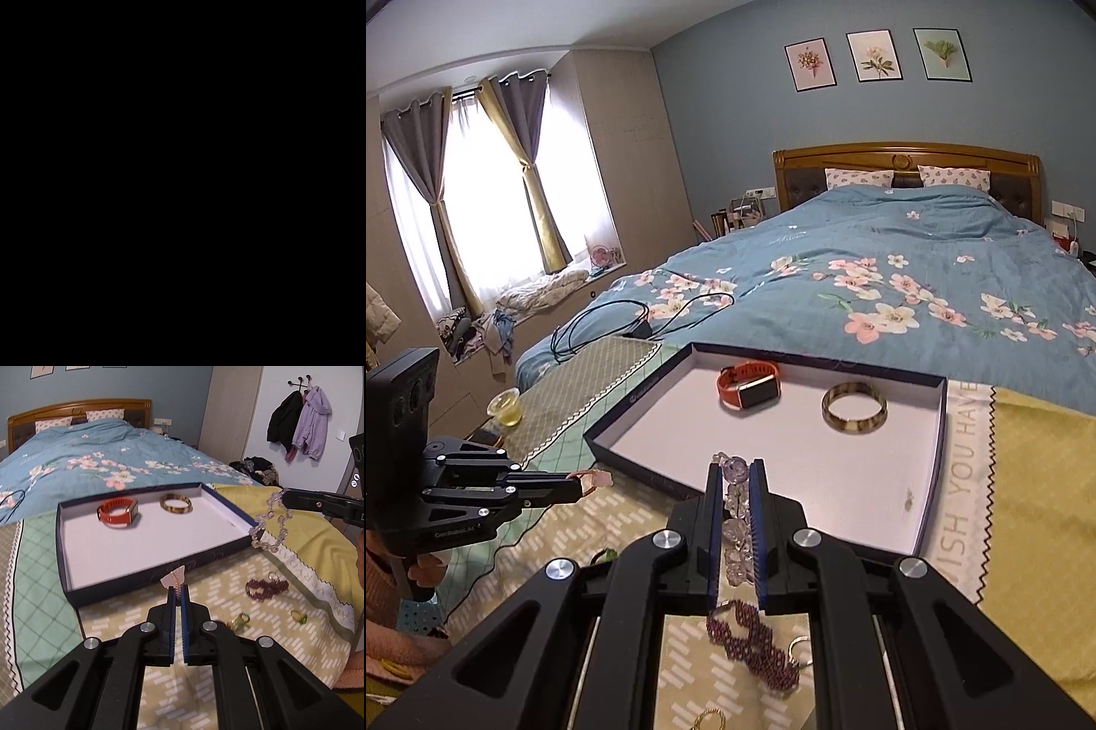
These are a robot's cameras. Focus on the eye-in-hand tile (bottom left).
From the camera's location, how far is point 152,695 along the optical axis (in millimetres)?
112

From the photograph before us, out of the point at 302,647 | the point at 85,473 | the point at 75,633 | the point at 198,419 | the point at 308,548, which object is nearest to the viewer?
the point at 75,633

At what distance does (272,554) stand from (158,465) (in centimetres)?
75.8

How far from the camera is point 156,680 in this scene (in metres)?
0.124

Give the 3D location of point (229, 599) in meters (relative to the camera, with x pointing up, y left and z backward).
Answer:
(-0.060, -0.056, -0.204)

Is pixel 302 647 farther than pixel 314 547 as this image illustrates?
No

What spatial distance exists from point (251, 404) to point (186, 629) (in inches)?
92.02

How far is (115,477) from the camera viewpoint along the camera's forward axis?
1.797ft

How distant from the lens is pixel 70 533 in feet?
0.777

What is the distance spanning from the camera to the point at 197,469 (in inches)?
34.04

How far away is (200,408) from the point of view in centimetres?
207.5

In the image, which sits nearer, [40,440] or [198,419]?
[40,440]

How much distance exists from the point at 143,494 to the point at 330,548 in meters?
0.452

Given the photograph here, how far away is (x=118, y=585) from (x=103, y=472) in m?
0.538

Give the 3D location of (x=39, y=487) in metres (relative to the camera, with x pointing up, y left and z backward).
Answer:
(0.195, 0.460, -0.425)

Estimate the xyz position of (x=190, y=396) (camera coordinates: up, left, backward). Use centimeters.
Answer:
(212.1, -14.1, -187.7)

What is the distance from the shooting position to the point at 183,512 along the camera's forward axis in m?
0.326

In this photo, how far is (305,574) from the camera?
0.841ft

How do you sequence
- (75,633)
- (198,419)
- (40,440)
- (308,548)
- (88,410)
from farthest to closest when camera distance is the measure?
1. (198,419)
2. (88,410)
3. (40,440)
4. (308,548)
5. (75,633)

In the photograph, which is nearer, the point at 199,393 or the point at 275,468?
the point at 275,468

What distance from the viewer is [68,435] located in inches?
47.08

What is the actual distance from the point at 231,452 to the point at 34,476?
215.4 centimetres

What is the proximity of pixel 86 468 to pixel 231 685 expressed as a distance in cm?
69.3
